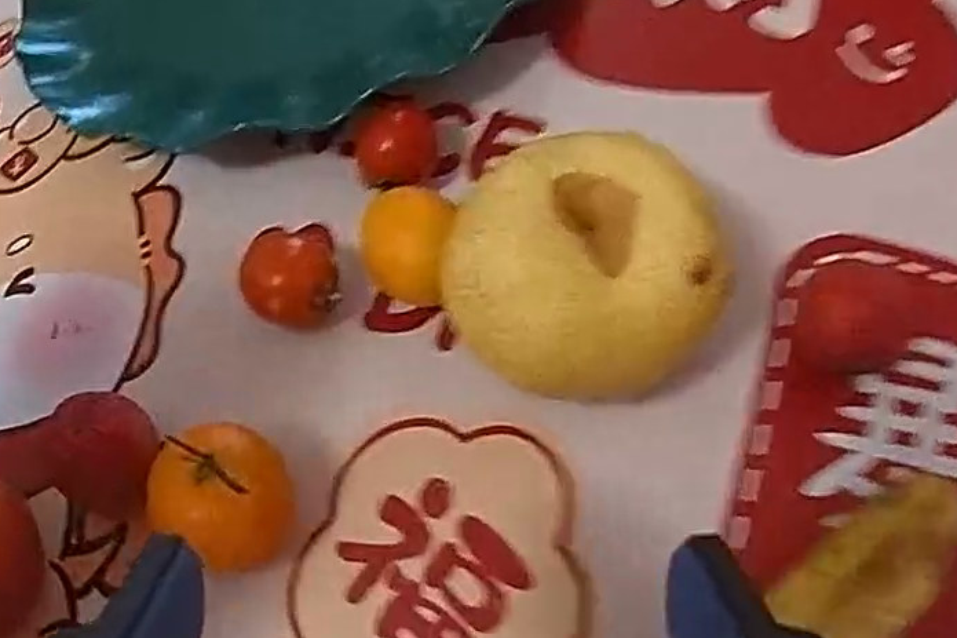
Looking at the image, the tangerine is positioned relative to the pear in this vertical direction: down.
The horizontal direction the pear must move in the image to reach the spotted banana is right.
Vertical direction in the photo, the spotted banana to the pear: up.
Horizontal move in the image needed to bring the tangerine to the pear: right.
